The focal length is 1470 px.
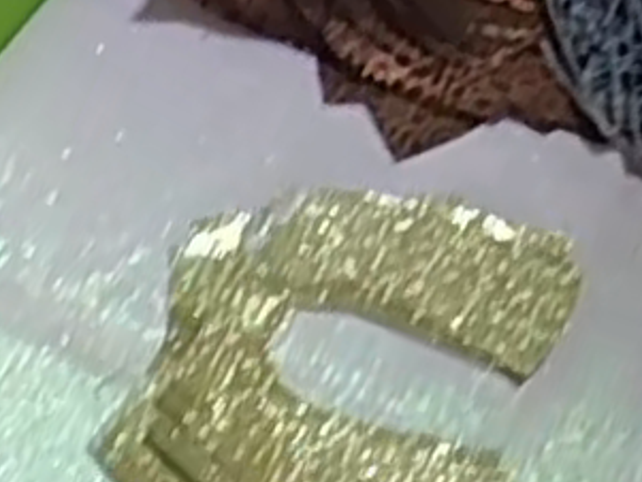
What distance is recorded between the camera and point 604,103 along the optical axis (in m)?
0.637

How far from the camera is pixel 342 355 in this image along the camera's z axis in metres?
0.585

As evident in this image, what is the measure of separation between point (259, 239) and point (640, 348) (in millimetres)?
159

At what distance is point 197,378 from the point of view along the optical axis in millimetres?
575

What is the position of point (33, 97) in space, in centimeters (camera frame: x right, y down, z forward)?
(-12.6, -6.3, 63.8)

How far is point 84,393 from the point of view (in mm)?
570

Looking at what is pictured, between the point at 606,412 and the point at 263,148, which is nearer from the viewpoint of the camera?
the point at 606,412

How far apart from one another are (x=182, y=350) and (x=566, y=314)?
15.6 centimetres

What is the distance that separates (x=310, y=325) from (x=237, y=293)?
32 mm

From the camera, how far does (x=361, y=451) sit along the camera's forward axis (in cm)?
56.6

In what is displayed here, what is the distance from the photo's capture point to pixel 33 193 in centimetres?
61.8

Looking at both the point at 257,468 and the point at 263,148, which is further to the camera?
the point at 263,148

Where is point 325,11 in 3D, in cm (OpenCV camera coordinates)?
(0.2, -10.2, 65.3)

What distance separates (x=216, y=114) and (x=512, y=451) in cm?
19.7

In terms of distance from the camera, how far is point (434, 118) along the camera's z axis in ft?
2.130

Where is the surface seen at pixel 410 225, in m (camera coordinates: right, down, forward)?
(0.037, -0.007, 0.615)

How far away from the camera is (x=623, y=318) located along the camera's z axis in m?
0.607

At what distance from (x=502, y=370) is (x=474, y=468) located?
0.044m

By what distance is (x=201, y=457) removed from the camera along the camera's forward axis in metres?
0.558
